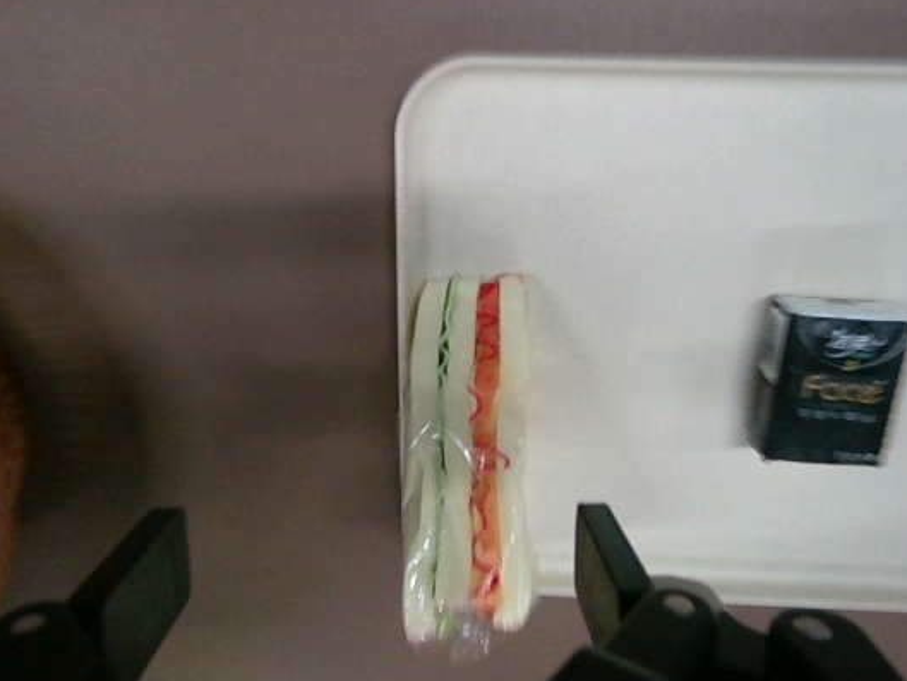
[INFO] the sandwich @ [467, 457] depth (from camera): 26 centimeters.
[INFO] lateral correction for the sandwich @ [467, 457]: Right.
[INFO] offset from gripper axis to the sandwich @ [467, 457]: 1 centimeter right, 3 centimeters down.
